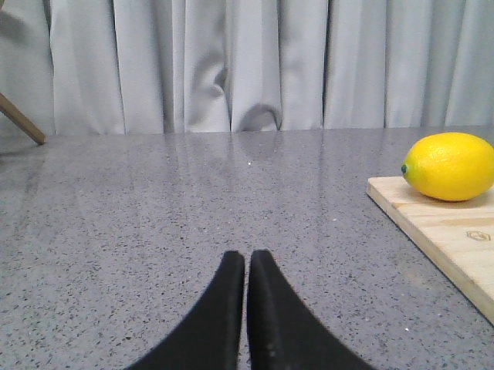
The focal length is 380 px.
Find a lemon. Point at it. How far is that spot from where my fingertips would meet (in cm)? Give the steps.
Where the fingertips would meet: pixel (246, 277), depth ≈ 11.6 cm
Lemon: pixel (449, 165), depth ≈ 33.2 cm
Forward = object depth − fingertip depth = 33.2 − 11.6 = 21.6 cm
Right of the fingertips ≈ 17.5 cm
Down from the fingertips ≈ -3.7 cm
Distance = √(forward² + right² + down²) = √(21.6² + 17.5² + (-3.7)²) = 28.0 cm
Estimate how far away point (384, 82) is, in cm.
72.6
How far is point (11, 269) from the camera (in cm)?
29.7
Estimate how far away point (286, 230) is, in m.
0.35
